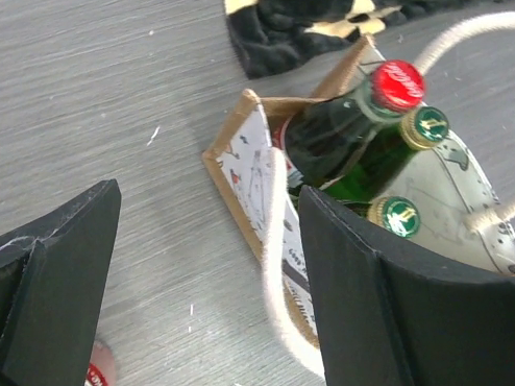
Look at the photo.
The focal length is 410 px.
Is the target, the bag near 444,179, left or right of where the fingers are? right
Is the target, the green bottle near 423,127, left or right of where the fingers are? right
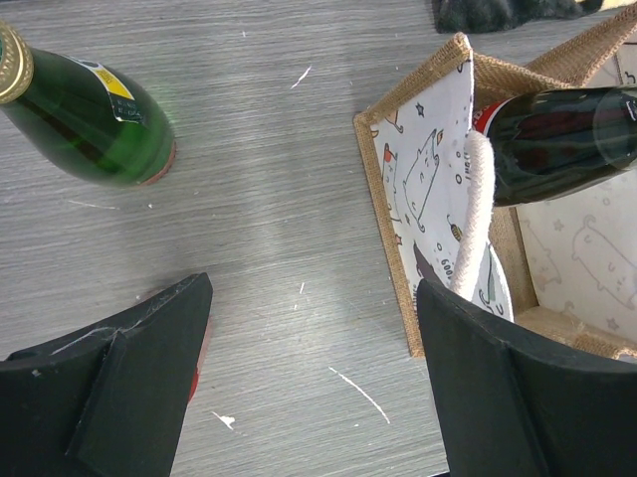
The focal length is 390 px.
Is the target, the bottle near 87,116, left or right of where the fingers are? left
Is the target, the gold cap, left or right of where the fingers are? left
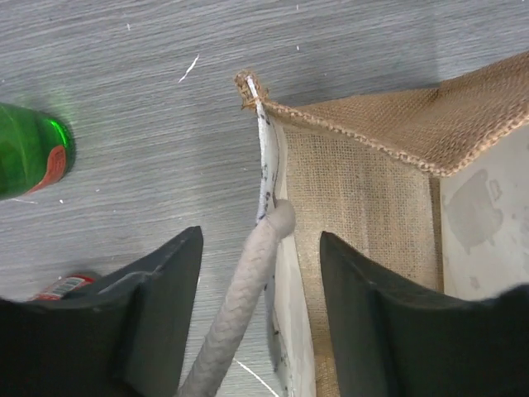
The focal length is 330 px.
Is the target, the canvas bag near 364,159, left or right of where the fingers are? right
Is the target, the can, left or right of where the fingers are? left
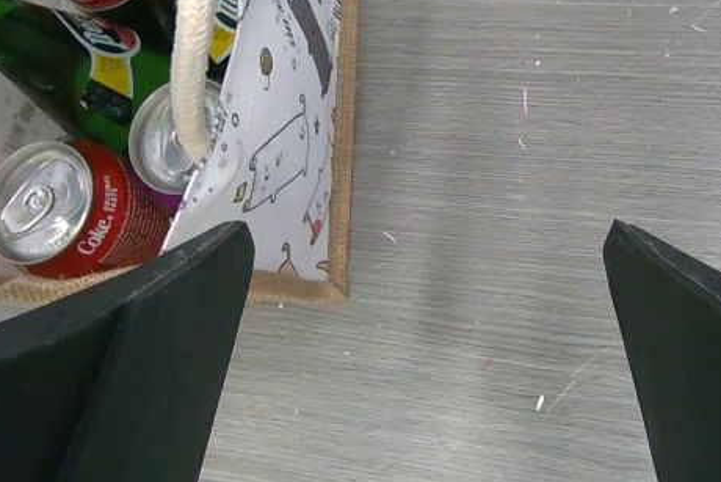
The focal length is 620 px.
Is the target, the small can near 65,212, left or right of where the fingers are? left
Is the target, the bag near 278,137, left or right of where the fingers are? left
